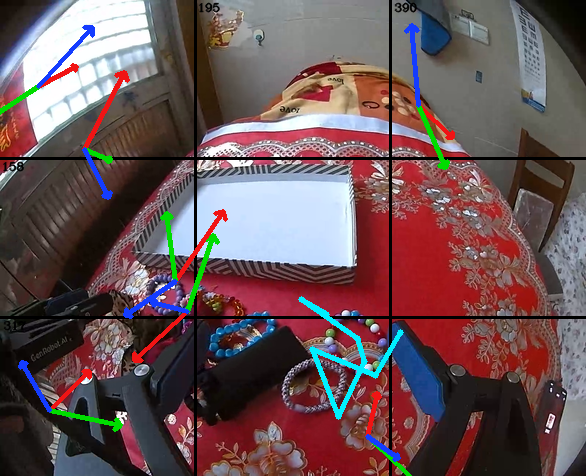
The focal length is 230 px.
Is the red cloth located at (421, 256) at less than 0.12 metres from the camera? no
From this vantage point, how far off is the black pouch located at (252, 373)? 0.185 metres
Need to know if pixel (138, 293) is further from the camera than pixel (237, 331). yes
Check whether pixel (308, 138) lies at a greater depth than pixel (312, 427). yes
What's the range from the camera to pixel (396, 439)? 0.148 metres
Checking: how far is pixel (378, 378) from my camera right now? 0.192 metres
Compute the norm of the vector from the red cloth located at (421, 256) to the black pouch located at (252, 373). 0.257 metres
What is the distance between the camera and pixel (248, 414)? 0.181 metres
